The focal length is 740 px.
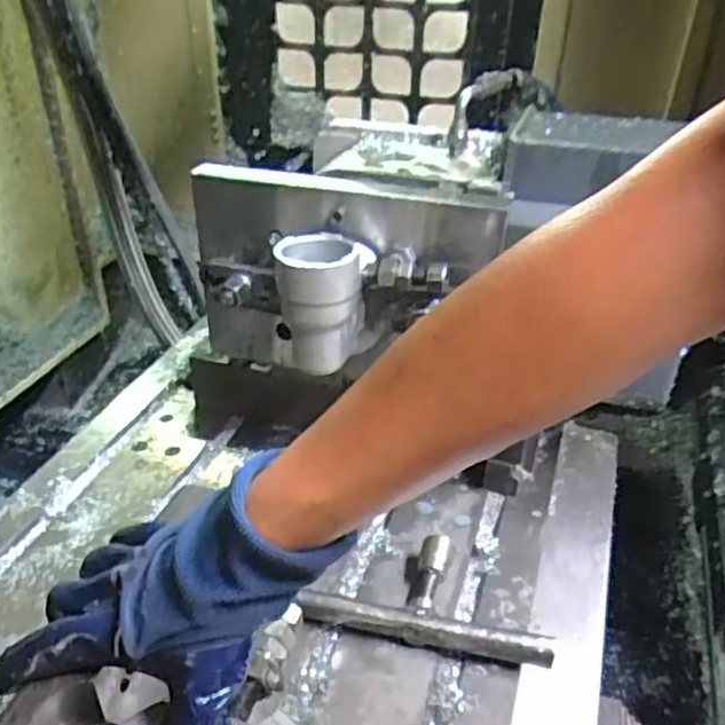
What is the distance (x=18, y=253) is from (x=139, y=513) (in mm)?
983

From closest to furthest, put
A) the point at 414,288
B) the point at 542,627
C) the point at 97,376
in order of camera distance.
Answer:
the point at 414,288
the point at 542,627
the point at 97,376

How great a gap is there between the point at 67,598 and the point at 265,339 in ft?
1.421

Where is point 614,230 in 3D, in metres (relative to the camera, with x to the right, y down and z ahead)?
(0.082, -0.040, 0.253)

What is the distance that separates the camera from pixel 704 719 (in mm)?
969

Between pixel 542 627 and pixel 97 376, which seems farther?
pixel 97 376

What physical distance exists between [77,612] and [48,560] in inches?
13.99

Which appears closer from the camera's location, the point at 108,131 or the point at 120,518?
the point at 120,518

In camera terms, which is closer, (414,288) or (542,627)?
(414,288)

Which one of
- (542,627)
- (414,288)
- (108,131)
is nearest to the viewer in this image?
(414,288)

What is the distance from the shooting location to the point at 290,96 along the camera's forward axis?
57.38 inches

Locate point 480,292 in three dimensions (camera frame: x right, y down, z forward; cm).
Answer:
(4.2, -2.2, 27.5)

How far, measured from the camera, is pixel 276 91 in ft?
4.718

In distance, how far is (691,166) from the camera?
24.4cm

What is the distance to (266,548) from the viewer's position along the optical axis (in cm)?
31.0

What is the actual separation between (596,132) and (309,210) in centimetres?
27.1

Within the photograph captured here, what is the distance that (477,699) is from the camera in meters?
0.551

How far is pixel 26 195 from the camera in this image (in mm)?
1497

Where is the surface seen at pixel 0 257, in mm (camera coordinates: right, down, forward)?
(-712, -190, 1468)

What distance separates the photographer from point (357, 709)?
0.544 m

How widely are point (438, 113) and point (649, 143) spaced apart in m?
0.846

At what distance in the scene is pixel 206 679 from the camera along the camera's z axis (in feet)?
1.026

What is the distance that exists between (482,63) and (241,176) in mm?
907
